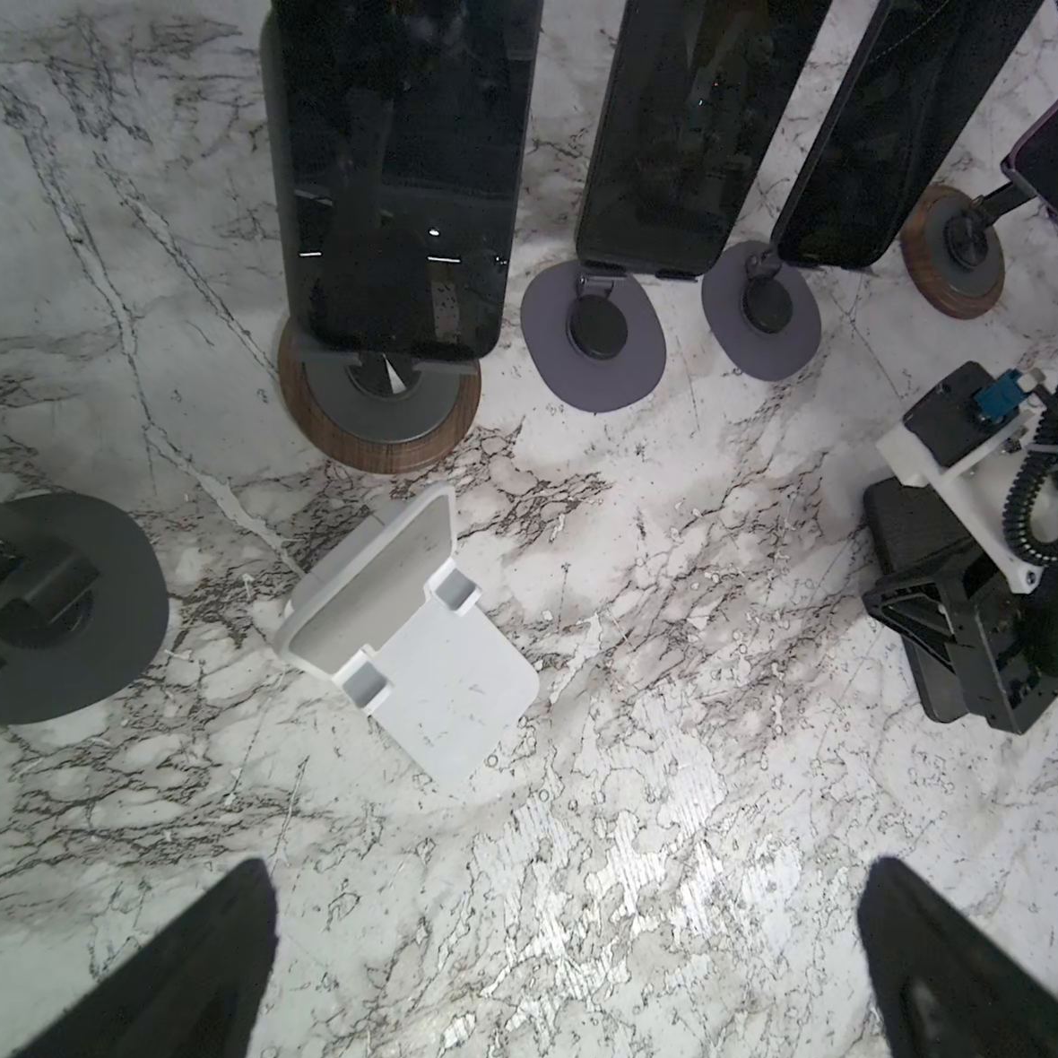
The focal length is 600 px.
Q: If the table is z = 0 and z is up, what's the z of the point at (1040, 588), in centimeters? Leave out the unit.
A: 10.9
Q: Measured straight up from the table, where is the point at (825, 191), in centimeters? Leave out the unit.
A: 8.9
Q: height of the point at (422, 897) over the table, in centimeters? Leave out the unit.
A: 0.0
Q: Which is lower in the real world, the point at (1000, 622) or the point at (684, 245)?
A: point at (684, 245)
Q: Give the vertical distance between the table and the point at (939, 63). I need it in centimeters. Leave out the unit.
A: 13.5
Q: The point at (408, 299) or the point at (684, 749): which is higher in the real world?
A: point at (408, 299)
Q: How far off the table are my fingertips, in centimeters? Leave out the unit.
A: 19.9
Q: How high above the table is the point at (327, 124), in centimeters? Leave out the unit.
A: 12.2
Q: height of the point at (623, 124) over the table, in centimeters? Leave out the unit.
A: 11.0
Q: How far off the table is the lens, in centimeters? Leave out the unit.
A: 29.4
